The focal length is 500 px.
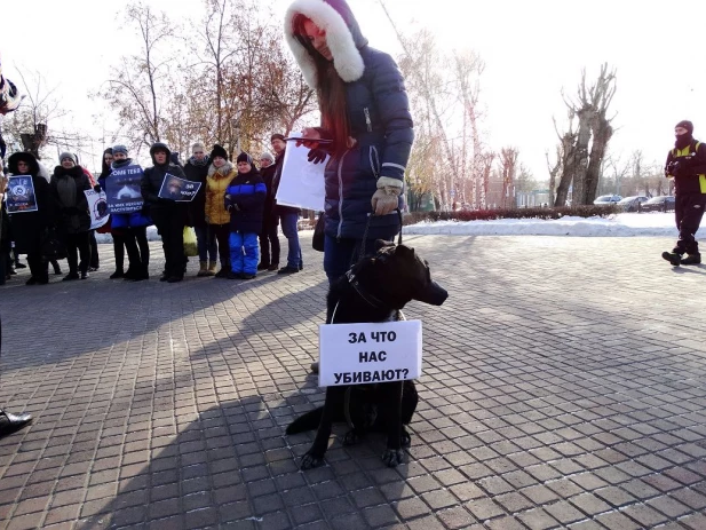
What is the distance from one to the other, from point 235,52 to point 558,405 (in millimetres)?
23124

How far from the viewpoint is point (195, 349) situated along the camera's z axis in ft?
14.5

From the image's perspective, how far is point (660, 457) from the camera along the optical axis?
7.88 ft

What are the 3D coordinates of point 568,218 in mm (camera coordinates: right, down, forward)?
(8291, -1810, 19104)

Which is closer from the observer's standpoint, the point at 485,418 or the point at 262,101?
the point at 485,418

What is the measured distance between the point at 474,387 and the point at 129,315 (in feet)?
14.1

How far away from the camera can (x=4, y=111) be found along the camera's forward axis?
281 cm

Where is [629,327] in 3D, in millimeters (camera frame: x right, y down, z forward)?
(2566, 583, 4593)

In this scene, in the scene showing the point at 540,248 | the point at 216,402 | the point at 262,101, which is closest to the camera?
the point at 216,402

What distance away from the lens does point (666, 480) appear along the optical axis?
2.21m

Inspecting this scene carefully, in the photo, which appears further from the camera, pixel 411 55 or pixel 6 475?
pixel 411 55

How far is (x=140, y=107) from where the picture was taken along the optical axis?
24159mm

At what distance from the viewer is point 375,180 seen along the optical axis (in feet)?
9.81

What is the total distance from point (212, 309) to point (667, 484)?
4.95 m

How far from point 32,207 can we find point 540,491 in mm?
8741

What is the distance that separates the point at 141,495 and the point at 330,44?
8.21 ft

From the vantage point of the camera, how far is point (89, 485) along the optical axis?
232 cm

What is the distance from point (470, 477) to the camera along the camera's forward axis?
229cm

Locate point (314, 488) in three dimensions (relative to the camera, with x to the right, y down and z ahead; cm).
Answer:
(-18, 101, 223)

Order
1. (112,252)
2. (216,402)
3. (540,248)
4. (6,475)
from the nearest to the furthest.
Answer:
(6,475) → (216,402) → (540,248) → (112,252)

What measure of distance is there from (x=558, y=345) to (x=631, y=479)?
2014mm

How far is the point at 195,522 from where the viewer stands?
2019mm

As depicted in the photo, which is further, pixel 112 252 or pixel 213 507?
pixel 112 252
